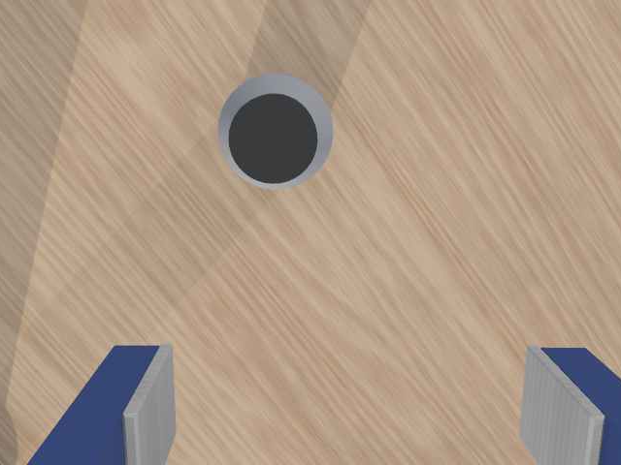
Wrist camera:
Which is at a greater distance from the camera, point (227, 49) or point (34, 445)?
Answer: point (34, 445)
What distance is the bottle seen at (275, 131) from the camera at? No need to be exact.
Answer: 205 millimetres
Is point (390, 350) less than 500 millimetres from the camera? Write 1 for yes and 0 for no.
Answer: 1
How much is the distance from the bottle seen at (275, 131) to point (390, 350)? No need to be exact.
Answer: 164 millimetres
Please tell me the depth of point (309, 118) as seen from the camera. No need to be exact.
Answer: 205 millimetres
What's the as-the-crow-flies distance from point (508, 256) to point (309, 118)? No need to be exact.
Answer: 159 millimetres
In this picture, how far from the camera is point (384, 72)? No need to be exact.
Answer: 292 millimetres
